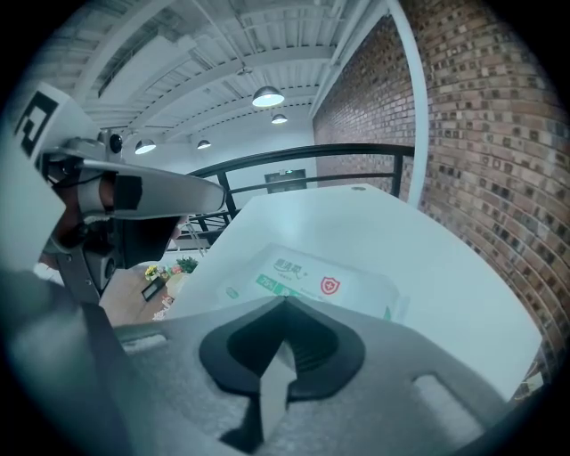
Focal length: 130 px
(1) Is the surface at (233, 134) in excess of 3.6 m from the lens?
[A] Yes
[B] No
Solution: A
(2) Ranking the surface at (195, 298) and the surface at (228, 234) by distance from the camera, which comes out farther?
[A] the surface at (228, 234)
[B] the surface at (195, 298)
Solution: A
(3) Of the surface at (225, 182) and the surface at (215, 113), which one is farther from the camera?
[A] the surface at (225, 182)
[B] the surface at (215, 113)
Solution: B
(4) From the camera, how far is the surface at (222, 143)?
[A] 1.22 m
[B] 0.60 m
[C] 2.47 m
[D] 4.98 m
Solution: D
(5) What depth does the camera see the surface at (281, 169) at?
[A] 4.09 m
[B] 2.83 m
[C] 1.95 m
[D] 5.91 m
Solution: D
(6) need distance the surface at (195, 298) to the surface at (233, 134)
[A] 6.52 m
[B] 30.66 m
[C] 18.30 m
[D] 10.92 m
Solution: A
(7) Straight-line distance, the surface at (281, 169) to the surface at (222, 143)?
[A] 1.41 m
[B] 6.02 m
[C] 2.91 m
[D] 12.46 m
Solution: C
